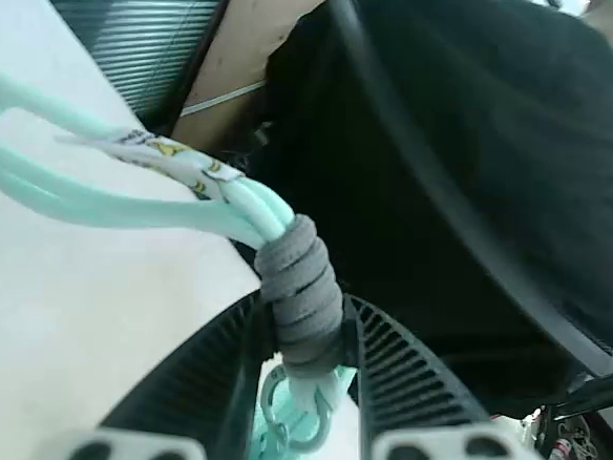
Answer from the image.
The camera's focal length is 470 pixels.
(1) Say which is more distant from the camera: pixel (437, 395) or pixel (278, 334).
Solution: pixel (278, 334)
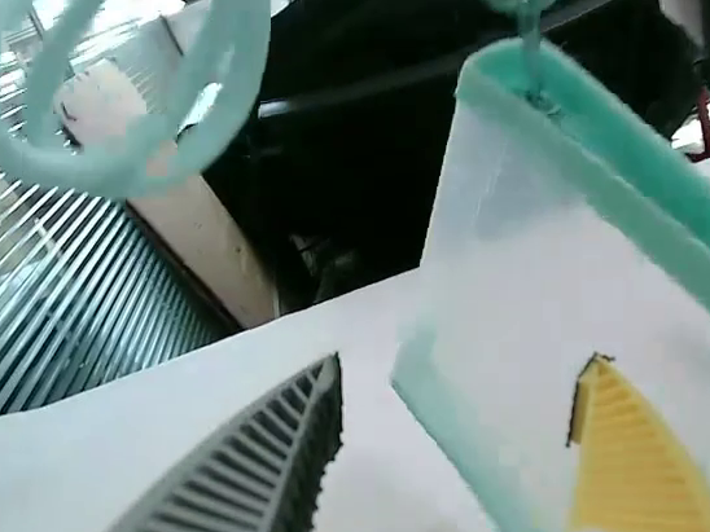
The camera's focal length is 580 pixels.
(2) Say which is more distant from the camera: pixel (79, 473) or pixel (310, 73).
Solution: pixel (310, 73)
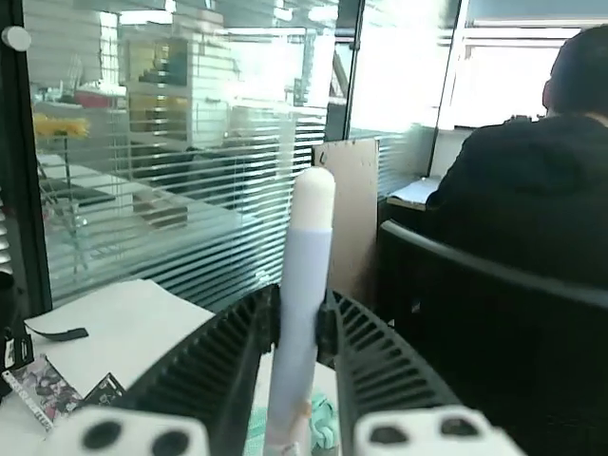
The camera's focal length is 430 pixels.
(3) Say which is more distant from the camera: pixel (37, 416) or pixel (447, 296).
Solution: pixel (447, 296)
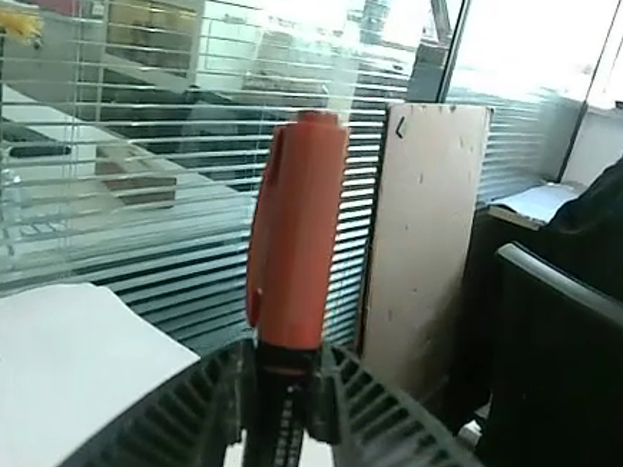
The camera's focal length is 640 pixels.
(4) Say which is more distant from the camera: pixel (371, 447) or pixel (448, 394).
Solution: pixel (448, 394)
